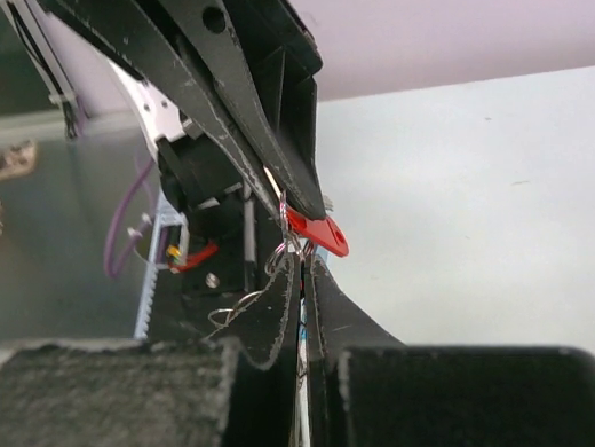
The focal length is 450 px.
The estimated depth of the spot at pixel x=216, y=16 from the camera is 160 millimetres.
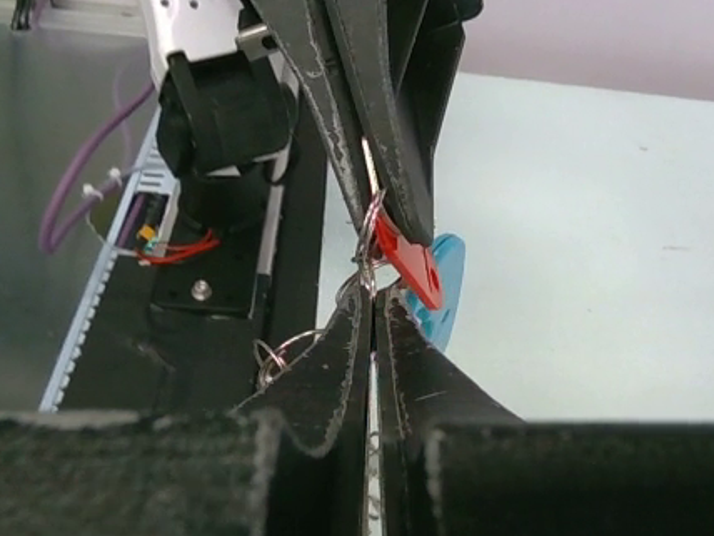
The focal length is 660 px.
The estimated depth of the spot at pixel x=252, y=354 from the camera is 450 millimetres.
